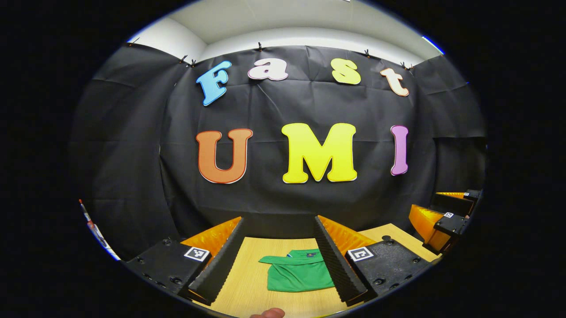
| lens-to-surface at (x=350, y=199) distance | 56 centimetres |
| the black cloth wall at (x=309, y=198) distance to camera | 58 centimetres |
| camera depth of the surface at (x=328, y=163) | 57 centimetres |
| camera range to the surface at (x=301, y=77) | 61 centimetres |
